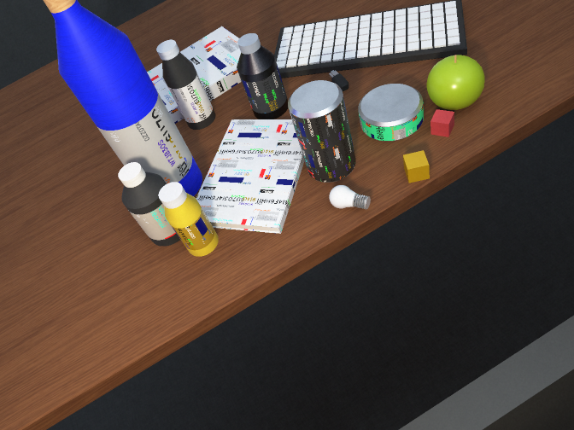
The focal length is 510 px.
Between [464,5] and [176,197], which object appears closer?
[176,197]

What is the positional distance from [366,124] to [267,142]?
0.142m

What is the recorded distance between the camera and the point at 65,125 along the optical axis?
92.2cm

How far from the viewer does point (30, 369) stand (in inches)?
24.19

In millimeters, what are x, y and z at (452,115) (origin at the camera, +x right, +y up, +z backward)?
(211, 128, -674)

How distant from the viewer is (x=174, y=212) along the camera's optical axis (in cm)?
59.7

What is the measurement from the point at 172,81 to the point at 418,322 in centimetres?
99.0

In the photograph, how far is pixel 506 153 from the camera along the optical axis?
1710 mm

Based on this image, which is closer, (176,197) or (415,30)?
(176,197)

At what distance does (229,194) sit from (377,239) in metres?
0.999

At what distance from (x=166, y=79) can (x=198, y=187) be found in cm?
16.9

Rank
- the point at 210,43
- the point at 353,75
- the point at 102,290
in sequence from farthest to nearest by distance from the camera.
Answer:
the point at 210,43 → the point at 353,75 → the point at 102,290

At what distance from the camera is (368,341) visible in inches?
56.14

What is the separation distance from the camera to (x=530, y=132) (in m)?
0.686

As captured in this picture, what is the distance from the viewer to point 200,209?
0.619 metres

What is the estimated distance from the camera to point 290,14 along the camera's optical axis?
3.159 ft

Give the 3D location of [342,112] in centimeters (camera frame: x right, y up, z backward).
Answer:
(6.4, 12.1, -60.8)
